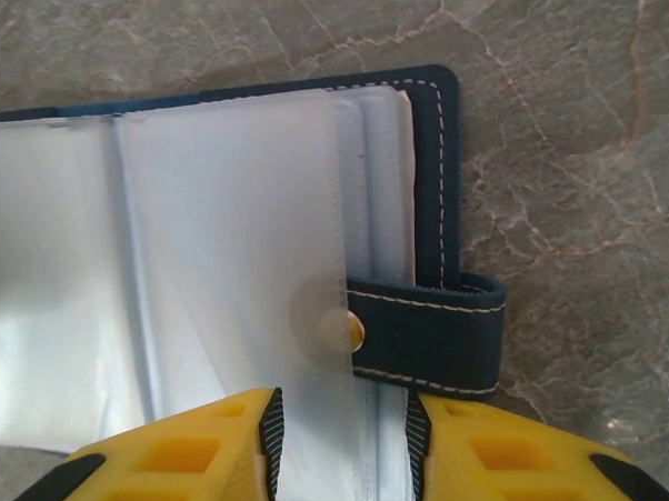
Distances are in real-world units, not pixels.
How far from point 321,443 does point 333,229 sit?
5.0 centimetres

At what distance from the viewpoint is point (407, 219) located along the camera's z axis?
3.36 inches

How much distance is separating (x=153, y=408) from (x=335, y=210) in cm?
7.9

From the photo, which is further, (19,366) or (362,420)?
(19,366)

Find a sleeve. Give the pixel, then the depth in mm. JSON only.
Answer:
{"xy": [228, 226], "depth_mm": 96}

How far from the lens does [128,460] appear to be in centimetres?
6.3

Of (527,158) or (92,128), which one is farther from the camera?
(92,128)

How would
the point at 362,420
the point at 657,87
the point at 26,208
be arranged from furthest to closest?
the point at 26,208 → the point at 362,420 → the point at 657,87

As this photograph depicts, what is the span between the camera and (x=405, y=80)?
84 mm

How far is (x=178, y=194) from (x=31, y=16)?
2.77 inches

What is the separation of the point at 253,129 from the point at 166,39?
3.9cm

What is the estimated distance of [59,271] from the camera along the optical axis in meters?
0.12

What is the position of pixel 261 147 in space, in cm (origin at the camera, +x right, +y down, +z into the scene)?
(-1.5, -2.1, 8.9)

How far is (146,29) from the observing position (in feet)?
0.35

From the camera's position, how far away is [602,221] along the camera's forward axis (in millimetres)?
81

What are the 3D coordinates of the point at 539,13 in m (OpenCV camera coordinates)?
(0.038, -0.044, 0.078)

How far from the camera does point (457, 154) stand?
0.08 meters

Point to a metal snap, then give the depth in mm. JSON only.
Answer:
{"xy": [353, 333], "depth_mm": 86}

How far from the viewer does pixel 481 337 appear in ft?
0.25
